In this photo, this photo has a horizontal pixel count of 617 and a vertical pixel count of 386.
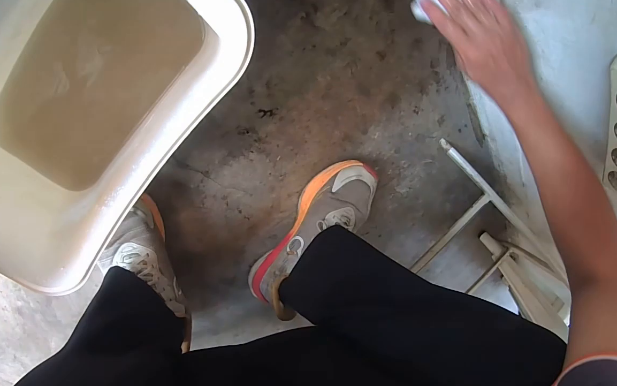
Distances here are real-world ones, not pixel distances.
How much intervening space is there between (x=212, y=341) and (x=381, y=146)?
1.633 ft

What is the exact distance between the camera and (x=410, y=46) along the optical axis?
46.2 cm

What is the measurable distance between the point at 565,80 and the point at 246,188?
0.468 meters

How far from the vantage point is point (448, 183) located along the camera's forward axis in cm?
65.7

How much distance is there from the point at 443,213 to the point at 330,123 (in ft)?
1.239

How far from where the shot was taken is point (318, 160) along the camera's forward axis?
0.504 m

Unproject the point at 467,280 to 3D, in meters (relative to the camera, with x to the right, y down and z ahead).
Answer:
(0.511, 0.273, 0.954)

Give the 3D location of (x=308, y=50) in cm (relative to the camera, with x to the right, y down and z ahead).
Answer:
(-0.2, -18.9, 41.1)

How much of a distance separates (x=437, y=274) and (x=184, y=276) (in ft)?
2.142

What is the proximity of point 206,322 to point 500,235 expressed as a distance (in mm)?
831

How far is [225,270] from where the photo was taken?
54.2 cm

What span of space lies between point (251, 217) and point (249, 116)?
160 mm

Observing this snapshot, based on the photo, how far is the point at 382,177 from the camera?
0.577 meters

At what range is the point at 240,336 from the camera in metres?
0.634

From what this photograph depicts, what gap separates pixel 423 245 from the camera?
0.734m

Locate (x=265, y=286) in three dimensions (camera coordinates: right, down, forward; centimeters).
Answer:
(-6.9, 14.6, 50.8)

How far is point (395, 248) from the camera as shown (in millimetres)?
701

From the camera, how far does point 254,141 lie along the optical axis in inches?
17.66
